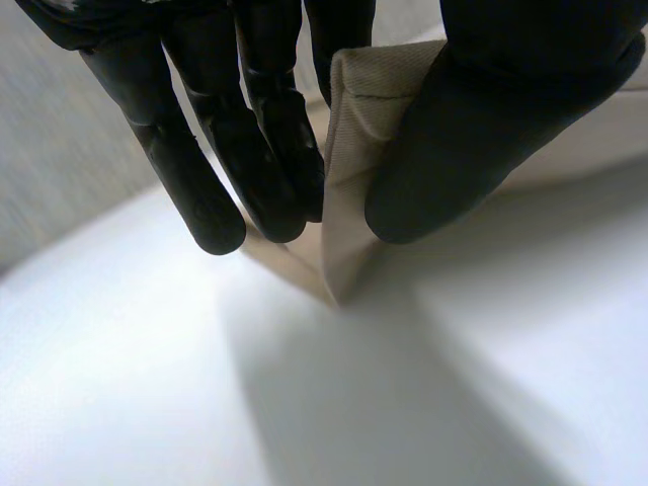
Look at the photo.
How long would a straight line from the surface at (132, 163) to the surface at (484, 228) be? Approximately 55.6cm.
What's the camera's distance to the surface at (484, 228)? Roughly 20.2cm.
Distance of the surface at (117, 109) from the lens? About 56.4cm from the camera.
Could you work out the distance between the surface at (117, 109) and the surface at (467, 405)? Roughly 60.4cm in a straight line.
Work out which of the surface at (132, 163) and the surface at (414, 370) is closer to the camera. The surface at (414, 370) sits closer.
